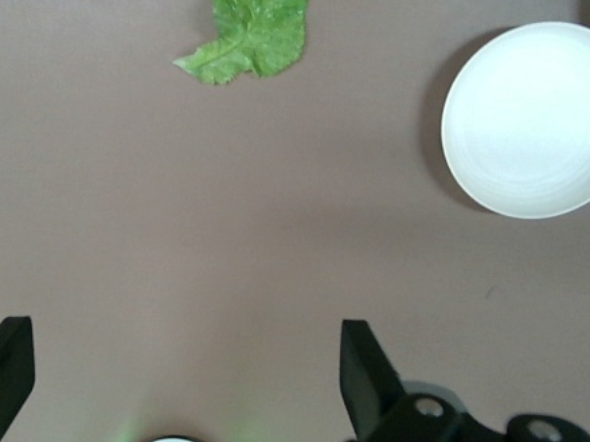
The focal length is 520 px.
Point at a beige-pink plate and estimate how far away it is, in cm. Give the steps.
Position in the image: (542, 120)
Endpoints: (499, 35), (584, 204)
Span in the image = √((584 − 499)² + (204 − 35)²) = 189 px
True span ≈ 22.5 cm
Depth = focal length × true span / span in the image = 520 × 22.5 / 189 = 61.9 cm
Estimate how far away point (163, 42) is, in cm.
61.6
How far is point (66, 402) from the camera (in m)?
0.71
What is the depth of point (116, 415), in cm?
70.7
